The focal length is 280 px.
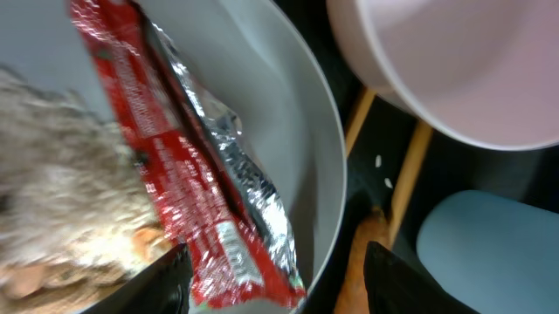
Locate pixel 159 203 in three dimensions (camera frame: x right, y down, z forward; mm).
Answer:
(-46, 17, 107)

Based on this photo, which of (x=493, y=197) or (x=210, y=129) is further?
(x=493, y=197)

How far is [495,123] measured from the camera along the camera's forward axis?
3.70 inches

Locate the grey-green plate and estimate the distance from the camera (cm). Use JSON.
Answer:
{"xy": [325, 174], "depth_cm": 12.9}

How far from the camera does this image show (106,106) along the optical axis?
102mm

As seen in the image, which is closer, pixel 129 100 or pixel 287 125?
pixel 129 100

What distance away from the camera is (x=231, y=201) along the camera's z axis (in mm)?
107

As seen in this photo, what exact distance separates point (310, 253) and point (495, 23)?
0.135 metres

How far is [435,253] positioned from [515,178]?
80 millimetres

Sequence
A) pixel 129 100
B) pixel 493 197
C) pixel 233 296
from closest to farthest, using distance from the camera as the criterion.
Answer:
1. pixel 129 100
2. pixel 233 296
3. pixel 493 197

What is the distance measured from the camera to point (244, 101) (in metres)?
0.116

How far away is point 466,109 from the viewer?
4.07 inches

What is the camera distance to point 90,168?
0.104 meters

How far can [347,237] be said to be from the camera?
0.510 feet

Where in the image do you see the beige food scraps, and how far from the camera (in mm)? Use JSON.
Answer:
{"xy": [52, 182], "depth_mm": 100}

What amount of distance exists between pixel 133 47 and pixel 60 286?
9.6cm

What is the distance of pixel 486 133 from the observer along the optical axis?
0.087m

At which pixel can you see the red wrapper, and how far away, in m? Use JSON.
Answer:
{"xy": [175, 174], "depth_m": 0.103}

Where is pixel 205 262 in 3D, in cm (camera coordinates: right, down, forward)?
(-3.0, 4.2, 11.4)

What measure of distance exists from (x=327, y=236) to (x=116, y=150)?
99 mm
